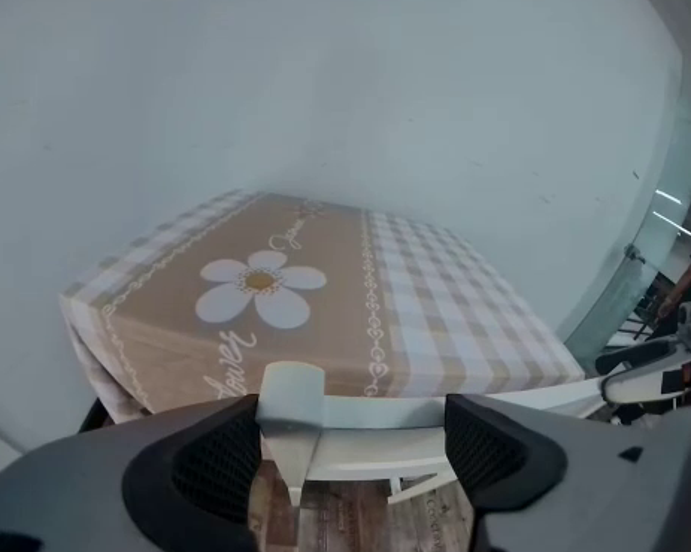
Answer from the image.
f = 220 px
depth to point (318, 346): 8.6 inches
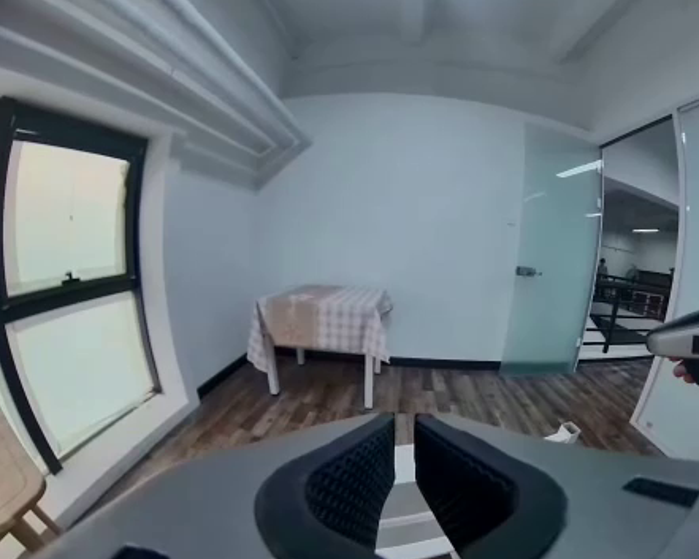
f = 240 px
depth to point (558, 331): 64.1 inches
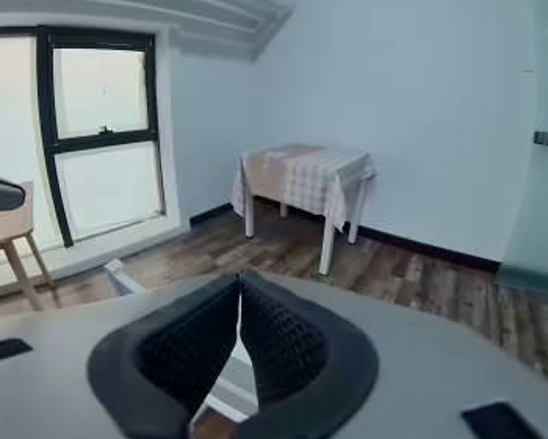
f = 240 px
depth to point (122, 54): 53.2 inches
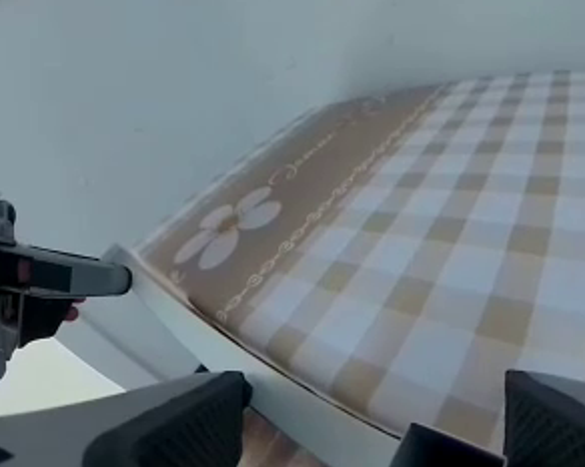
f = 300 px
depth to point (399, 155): 14.4 inches
